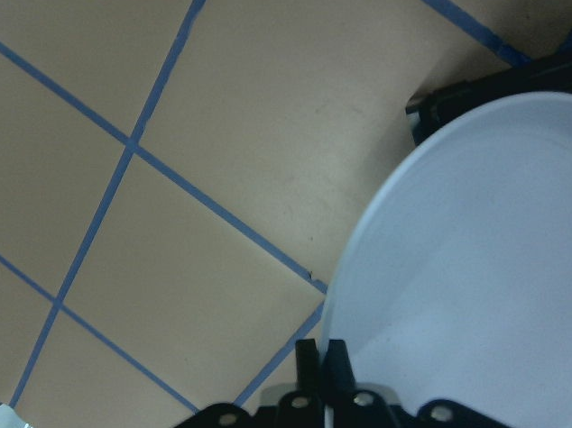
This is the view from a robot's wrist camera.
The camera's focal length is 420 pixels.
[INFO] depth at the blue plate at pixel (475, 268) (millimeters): 205
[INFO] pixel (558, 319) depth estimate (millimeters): 210
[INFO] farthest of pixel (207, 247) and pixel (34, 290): pixel (34, 290)
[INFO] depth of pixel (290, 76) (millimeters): 371
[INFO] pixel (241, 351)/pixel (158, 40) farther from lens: pixel (241, 351)
